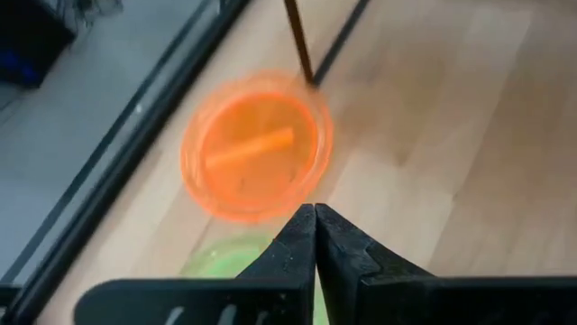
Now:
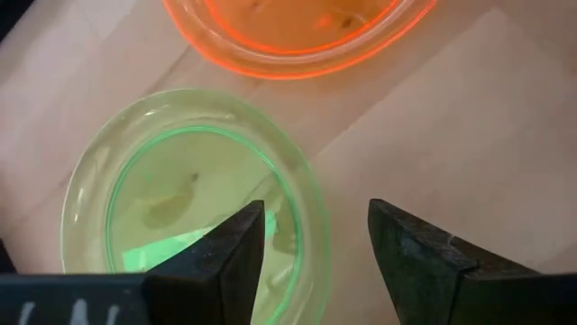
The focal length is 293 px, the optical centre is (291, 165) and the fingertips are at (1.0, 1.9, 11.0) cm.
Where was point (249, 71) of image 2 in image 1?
[251, 217]
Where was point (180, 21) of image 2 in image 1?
[205, 203]
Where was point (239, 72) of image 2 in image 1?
[244, 220]
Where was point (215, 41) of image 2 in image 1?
[227, 208]
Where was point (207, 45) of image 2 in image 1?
[224, 211]
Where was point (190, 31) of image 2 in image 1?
[212, 206]
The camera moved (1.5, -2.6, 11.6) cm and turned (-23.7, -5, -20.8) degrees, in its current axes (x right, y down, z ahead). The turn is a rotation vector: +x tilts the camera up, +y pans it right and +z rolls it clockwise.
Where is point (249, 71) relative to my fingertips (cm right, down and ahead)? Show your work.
In image 1: (251, 217)
Lens distortion: small, but the parallax is too slight for a reliable depth
Depth by eye ≈ 15.3 cm
Right of the camera = (x − centre x) × depth / focal length = (249 − 291) × 15.3 / 293 = -2.2 cm
Down from the camera = (y − centre y) × depth / focal length = (71 − 165) × 15.3 / 293 = -4.9 cm
From the fingertips = (right, down, depth) − fingertips = (-2.2, -4.9, 15.3) − (1.0, 1.9, 11.0) = (-3.2, -6.8, 4.3) cm
Between the fingers? no
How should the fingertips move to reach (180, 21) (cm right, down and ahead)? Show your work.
In image 1: (205, 203)
Lens distortion: small
Without the rotation = (205, 203) rotated by (23.7, 5, 20.8) degrees = (243, 52)
Disparity in x = 243 − 180 = 63 px
Pixels from centre = 243 − 291 = -48 px
Depth = (focal length × move right − pixels from centre × move ahead) / disparity = (293 × 1.5 − (-48) × 11.6) / 63 = (439.5 − (-556.8)) / 63 = 996.3 / 63 = 15.8 cm
Right of the camera = (x − centre x) × depth / focal length = (180 − 291) × 15.8 / 293 = -6.0 cm
Down from the camera = (y − centre y) × depth / focal length = (21 − 165) × 15.8 / 293 = -7.8 cm
From the fingertips = (right, down, depth) − fingertips = (-6.0, -7.8, 15.8) − (1.0, 1.9, 11.0) = (-7.0, -9.7, 4.8) cm
Between the fingers? no
